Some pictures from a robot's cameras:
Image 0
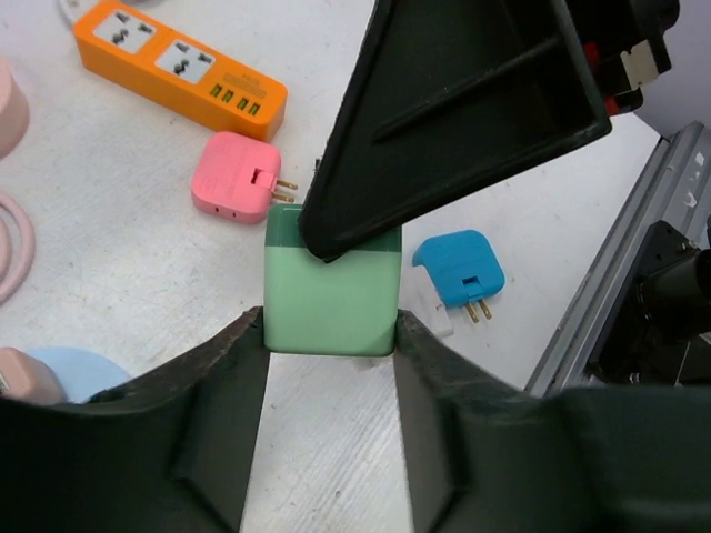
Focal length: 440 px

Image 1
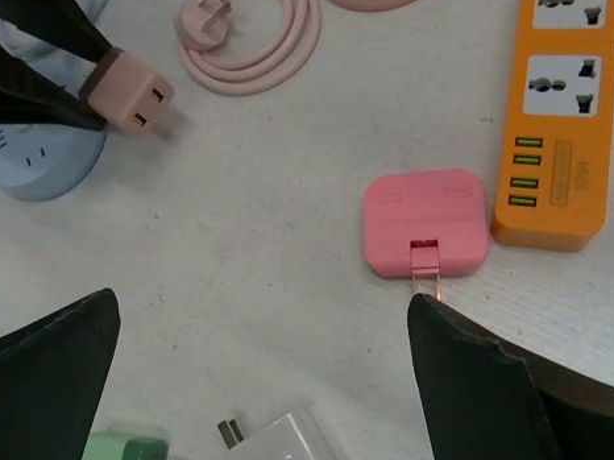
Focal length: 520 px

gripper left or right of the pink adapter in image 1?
left
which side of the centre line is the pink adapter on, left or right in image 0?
left
